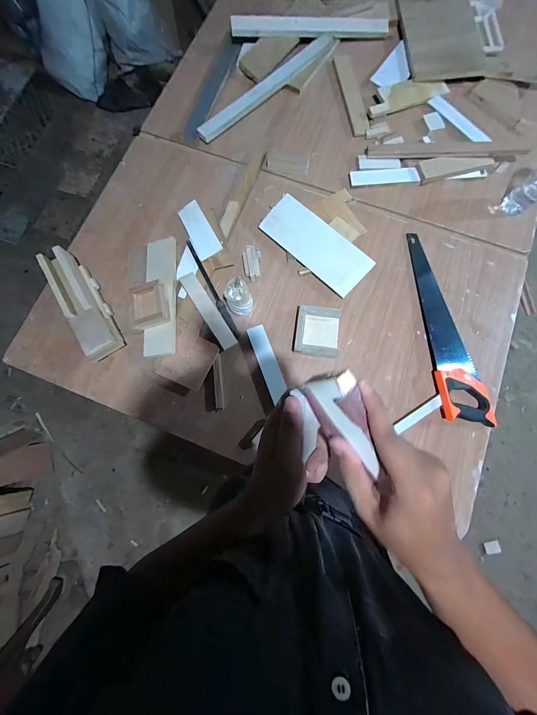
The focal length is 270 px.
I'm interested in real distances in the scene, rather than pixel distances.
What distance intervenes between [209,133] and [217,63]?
0.872 feet

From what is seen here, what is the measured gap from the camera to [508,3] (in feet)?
2.992

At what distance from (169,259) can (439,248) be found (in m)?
0.748

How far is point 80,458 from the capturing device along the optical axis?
142.0cm

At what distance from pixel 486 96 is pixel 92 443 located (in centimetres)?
213.0

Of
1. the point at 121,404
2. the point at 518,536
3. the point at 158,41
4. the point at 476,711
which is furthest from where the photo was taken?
the point at 158,41

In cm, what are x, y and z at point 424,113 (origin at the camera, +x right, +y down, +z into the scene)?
(49.1, -76.7, 83.5)

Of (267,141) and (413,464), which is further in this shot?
(267,141)

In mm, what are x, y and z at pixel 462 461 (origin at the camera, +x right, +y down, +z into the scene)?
(466, 247, 658)

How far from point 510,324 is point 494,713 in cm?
78.8

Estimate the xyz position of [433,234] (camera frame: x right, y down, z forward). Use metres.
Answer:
(0.468, -0.350, 0.762)

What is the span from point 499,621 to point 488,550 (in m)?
1.500

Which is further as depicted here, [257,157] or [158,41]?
[158,41]

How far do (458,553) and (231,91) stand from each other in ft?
4.014

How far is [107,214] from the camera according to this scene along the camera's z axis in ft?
2.599

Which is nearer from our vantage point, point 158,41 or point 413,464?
point 413,464

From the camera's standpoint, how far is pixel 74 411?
146.0cm

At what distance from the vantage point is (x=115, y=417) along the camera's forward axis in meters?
1.470

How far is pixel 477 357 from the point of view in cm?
70.6

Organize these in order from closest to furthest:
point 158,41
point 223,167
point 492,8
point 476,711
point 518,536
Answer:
point 476,711, point 223,167, point 492,8, point 518,536, point 158,41

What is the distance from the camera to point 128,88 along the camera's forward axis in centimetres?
184.1

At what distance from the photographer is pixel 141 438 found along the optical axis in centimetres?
145.5

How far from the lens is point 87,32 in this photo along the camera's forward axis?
1.591 metres
